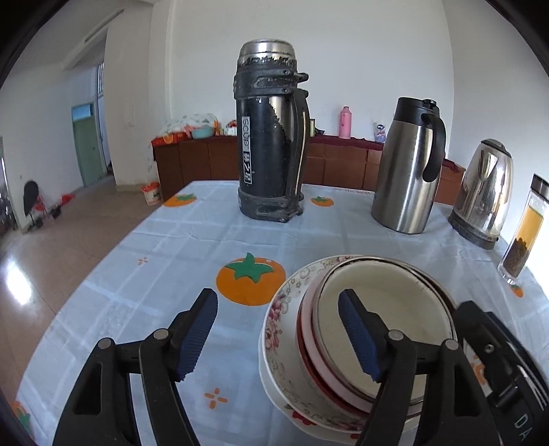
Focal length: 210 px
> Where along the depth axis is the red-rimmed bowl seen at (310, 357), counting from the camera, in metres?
It's roughly 0.088 metres from the lens.
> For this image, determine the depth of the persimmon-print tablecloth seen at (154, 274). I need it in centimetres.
Depth: 26.1 centimetres.
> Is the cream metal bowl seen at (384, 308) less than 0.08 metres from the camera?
No
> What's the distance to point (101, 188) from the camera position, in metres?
About 3.317 metres from the camera.
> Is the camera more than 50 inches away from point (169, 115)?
Yes
